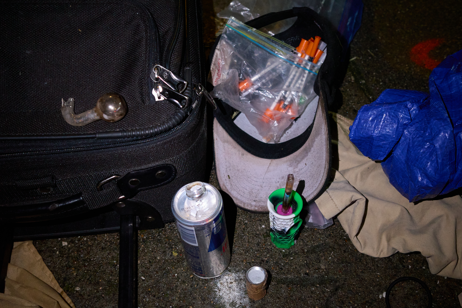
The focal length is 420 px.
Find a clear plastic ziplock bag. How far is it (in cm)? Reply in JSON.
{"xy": [262, 78], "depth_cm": 70.7}
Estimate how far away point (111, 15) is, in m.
0.517
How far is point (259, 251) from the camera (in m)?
0.627
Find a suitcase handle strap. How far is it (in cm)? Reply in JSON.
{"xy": [94, 195], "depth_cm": 50.2}
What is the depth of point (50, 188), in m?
0.497
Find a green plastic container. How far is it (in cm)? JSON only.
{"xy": [284, 221], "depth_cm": 56.8}
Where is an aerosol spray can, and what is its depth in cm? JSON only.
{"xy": [202, 229], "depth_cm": 49.6}
